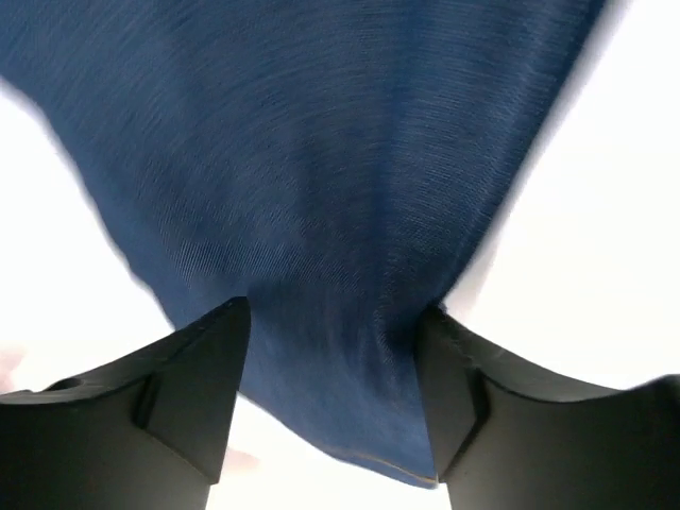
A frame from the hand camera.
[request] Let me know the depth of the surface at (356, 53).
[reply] roughly 4.1 inches
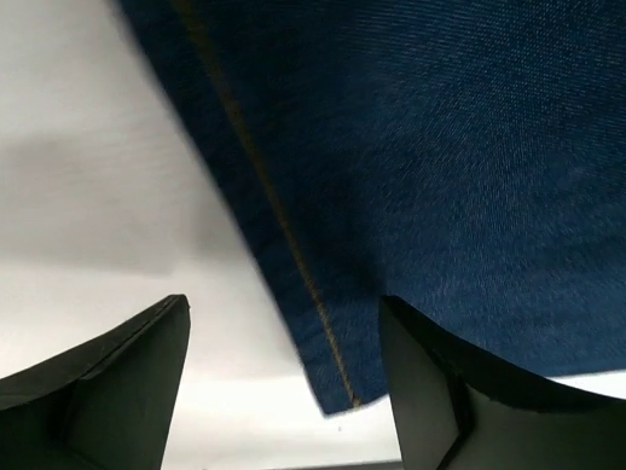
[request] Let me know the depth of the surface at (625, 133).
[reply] roughly 4.8 inches
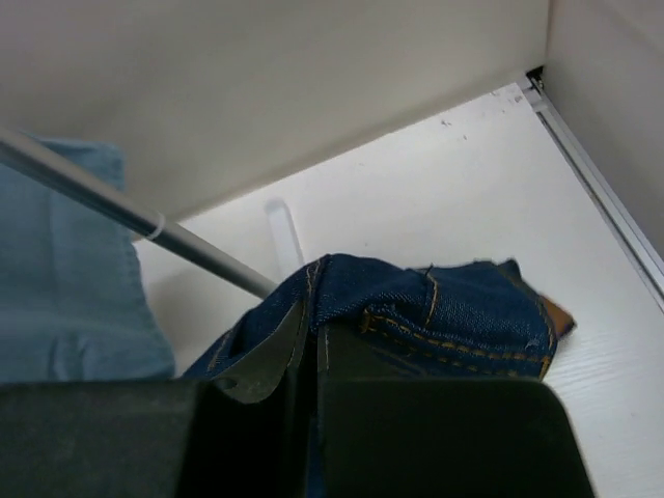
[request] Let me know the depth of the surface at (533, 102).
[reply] roughly 21.8 inches
